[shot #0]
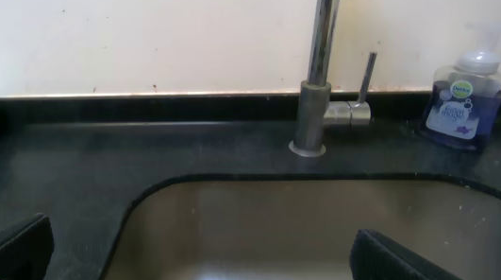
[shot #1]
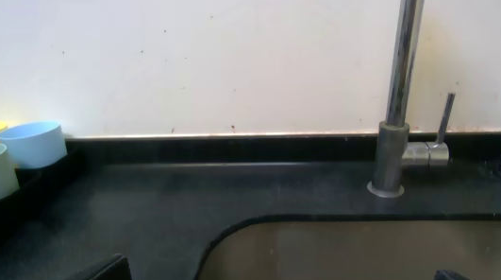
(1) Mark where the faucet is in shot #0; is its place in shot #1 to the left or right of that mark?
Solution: Right
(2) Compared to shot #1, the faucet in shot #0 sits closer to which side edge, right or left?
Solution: Left
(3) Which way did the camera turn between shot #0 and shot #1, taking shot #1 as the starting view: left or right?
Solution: Right
